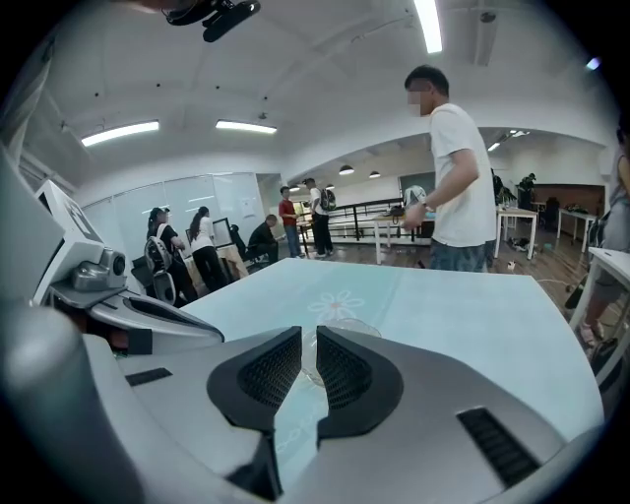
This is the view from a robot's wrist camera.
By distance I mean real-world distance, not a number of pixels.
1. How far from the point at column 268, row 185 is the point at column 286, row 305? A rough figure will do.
418 centimeters
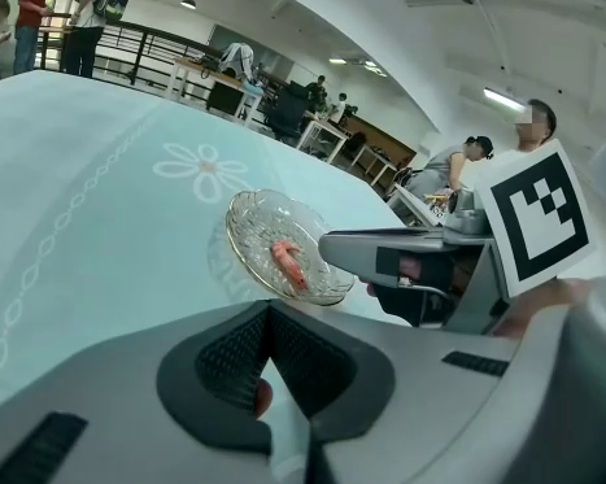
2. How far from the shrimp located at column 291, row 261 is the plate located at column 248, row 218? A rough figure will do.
6 centimeters
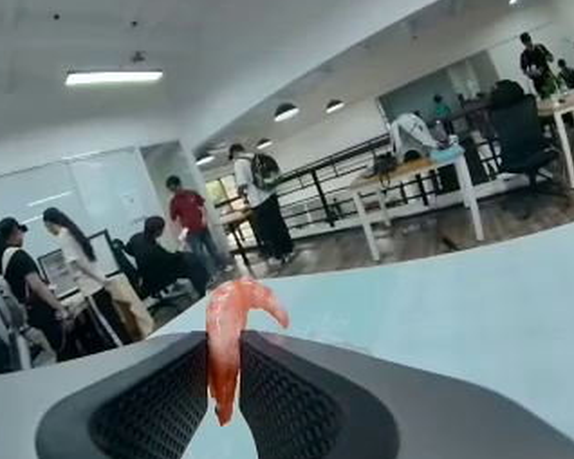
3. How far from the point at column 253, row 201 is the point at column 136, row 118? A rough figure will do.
235 centimeters
